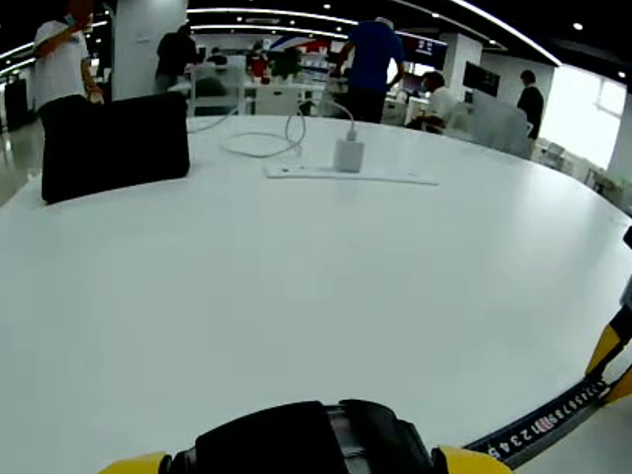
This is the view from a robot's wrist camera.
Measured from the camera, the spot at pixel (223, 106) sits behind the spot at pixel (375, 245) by 237.1 centimetres.
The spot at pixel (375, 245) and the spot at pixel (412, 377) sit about 16.0 centimetres from each other.
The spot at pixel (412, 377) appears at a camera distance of 18.6 centimetres.
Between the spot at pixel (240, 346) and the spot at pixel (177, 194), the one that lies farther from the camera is the spot at pixel (177, 194).
